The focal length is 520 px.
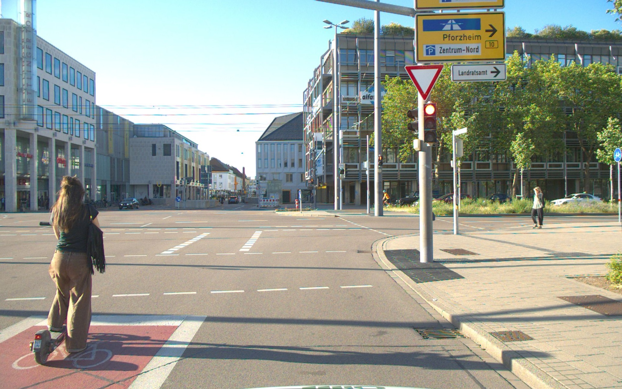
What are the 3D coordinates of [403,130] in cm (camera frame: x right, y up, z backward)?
(991, 664, -5962)

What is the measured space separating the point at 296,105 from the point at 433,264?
80.7 feet

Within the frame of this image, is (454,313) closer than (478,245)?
Yes

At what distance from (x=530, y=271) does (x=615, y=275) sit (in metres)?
1.45

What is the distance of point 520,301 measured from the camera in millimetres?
7029

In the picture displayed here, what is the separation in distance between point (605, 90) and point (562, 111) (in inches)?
462

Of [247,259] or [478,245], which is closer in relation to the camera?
[247,259]

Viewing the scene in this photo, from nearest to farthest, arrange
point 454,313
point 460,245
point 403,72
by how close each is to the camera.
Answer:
point 454,313 < point 403,72 < point 460,245

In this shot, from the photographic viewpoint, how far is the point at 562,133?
70447 mm

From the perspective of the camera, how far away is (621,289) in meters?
7.65

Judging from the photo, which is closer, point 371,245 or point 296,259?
point 296,259

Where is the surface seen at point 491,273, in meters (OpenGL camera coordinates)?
(3.14, -1.40, -9.38)

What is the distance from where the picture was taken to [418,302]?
7.33 meters

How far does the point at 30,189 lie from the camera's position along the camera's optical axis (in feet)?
247

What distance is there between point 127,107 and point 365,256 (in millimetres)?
25306

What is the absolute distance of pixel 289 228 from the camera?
2121 centimetres

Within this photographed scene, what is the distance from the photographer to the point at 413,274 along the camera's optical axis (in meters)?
9.55

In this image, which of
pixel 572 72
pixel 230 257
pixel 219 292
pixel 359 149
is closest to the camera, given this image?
pixel 219 292

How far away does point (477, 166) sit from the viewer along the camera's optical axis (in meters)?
68.0

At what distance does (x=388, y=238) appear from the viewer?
16.9 metres

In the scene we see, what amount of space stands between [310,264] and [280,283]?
8.21 feet

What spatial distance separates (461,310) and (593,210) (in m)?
28.5

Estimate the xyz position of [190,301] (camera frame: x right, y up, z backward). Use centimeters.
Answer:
(-176, -147, -732)
